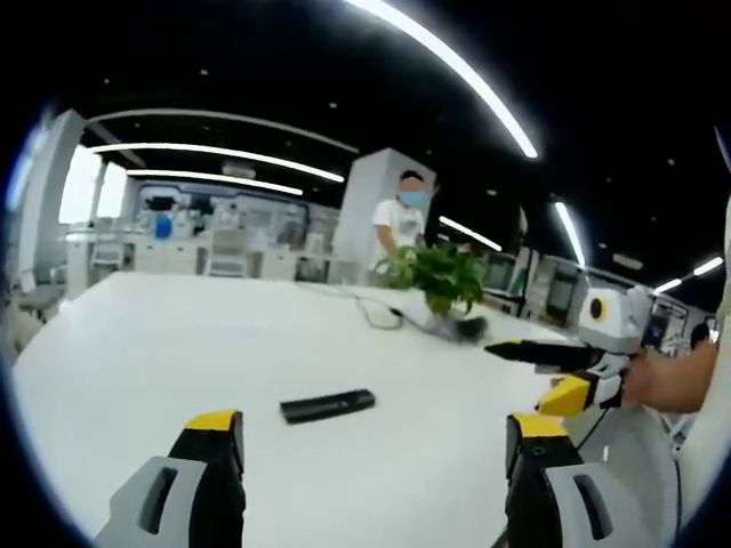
the spot at column 181, row 235 distance from viewpoint	98.4in
the spot at column 505, row 333 or the spot at column 200, row 214 in front	the spot at column 505, row 333
range to the spot at column 464, row 146	111.4in
3D distance between the spot at column 311, row 319 and the spot at column 229, row 432	24.8in
the spot at column 311, row 319 camera range	27.1in
est. distance the spot at column 505, row 333 to the spot at column 200, row 214	181.3in
